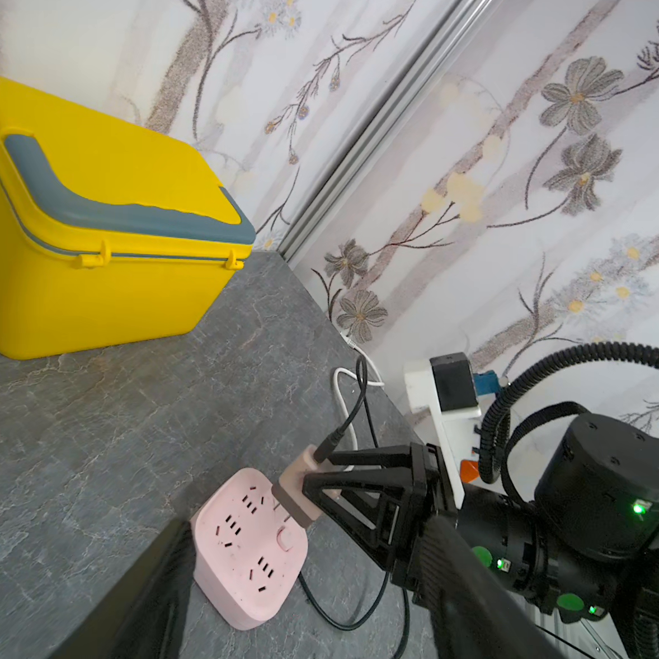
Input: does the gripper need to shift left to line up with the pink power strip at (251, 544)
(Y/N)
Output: Y
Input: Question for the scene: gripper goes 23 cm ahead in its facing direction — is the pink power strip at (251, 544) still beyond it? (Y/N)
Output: N
